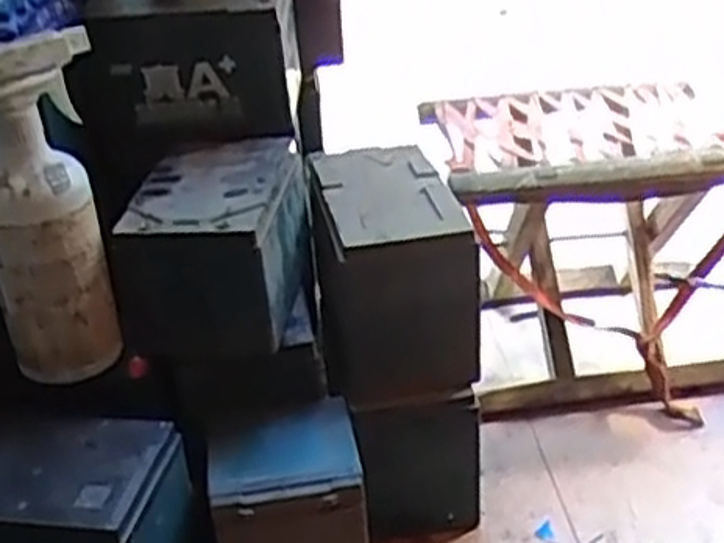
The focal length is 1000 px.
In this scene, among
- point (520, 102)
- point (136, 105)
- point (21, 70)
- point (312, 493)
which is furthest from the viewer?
point (520, 102)

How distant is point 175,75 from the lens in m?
0.716

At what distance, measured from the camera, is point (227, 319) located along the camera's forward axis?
666mm

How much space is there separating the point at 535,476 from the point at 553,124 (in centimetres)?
32.7

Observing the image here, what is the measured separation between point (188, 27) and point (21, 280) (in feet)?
0.688

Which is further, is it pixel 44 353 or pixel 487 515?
pixel 487 515

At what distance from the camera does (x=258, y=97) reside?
2.440ft

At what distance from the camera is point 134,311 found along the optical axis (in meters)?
0.657

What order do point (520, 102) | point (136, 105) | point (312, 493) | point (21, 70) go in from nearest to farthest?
point (21, 70)
point (312, 493)
point (136, 105)
point (520, 102)

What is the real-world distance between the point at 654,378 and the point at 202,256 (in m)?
0.461

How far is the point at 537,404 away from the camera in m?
0.901

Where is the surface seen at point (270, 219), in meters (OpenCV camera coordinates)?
(-0.060, -0.034, 0.658)

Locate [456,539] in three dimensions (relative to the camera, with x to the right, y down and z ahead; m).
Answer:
(0.074, 0.209, 0.782)

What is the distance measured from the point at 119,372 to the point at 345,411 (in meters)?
0.153

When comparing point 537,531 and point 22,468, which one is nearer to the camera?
point 22,468

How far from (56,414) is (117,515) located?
0.114 metres

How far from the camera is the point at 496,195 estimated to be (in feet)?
2.661

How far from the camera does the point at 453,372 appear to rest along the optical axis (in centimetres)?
73.4

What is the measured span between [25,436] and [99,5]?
0.959 ft

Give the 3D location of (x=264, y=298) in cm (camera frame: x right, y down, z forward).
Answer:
(-6.4, 1.8, 65.7)

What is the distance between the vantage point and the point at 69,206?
60.7 cm

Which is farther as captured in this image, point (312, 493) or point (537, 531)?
point (537, 531)

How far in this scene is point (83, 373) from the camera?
26.03 inches
